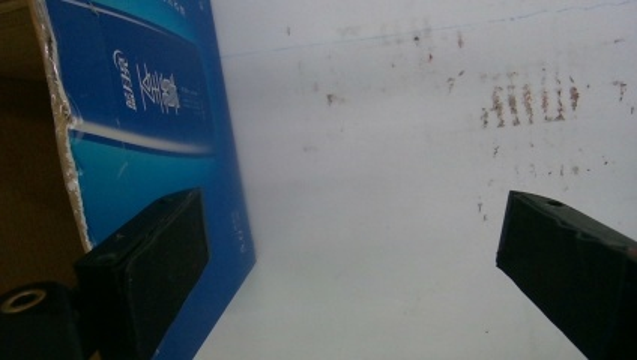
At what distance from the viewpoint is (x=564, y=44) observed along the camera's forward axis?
0.236m

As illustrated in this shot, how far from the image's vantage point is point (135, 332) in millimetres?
62

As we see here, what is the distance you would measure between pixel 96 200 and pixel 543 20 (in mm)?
294

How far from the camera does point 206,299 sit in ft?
0.559

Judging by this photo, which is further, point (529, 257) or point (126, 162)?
point (126, 162)

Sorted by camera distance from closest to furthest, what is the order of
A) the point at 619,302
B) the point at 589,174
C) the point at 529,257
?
the point at 619,302 < the point at 529,257 < the point at 589,174

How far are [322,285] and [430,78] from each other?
18.5cm

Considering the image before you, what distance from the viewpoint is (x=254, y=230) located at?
26.7 centimetres

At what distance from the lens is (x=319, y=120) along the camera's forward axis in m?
0.251

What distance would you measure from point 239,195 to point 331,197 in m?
0.071

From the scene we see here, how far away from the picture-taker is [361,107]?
248 millimetres

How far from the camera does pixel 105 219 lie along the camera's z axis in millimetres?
104

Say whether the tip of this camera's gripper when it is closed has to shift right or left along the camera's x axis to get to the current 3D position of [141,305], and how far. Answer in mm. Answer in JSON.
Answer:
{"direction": "left", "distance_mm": 44}

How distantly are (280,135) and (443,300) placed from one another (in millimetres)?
191

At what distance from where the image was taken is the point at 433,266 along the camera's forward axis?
0.265 m

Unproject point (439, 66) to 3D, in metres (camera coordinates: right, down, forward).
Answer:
(0.090, -0.085, 0.241)

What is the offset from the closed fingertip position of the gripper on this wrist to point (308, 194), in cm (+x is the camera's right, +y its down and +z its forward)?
(-1.8, 0.4, 14.7)

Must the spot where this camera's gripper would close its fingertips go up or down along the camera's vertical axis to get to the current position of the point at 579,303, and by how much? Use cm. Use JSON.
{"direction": "down", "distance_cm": 1.9}

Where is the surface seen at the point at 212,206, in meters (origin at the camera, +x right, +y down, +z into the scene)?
(-0.063, 0.015, 0.192)

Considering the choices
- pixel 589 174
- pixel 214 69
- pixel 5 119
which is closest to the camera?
pixel 5 119

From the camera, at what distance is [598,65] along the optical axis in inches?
9.33

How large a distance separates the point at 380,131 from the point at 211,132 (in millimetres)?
124

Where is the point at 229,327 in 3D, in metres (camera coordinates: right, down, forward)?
(-0.078, 0.128, 0.282)

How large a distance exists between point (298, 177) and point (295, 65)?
0.086 metres

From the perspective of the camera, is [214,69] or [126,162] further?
[214,69]

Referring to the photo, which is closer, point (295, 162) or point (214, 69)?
point (214, 69)

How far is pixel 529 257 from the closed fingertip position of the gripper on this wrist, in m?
0.055
